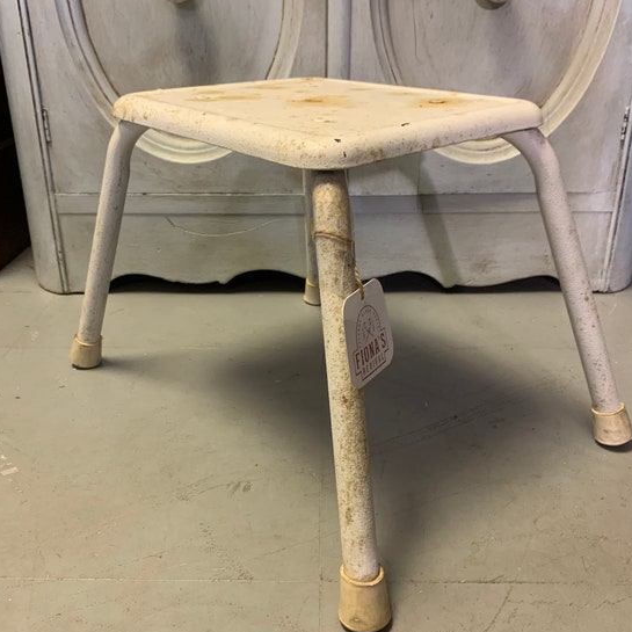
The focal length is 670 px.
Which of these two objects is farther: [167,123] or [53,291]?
[53,291]

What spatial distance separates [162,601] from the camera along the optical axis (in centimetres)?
51

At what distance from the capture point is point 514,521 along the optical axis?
23.1 inches

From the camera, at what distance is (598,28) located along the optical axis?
0.92m

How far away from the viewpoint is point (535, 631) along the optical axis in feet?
1.59

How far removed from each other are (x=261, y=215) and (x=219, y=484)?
490mm

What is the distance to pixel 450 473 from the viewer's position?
2.12ft

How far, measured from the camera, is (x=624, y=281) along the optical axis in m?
1.06

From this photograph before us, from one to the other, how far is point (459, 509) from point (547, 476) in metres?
0.10

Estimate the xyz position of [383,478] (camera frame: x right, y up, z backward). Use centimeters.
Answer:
(7, -16, -64)

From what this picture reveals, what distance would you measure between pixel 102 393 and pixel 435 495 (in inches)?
16.0

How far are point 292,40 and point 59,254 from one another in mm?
476

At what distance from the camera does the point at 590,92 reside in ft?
3.08

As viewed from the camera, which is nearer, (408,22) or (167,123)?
(167,123)

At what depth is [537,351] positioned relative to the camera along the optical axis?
88 cm

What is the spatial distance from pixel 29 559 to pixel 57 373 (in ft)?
1.04

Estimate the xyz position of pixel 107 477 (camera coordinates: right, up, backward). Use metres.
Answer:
(-0.20, -0.16, -0.65)

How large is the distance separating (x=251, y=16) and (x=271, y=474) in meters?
0.63

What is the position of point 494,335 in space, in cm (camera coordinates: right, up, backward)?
(25, -3, -92)

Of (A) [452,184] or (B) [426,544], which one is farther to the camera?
(A) [452,184]

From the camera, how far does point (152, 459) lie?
26.5 inches
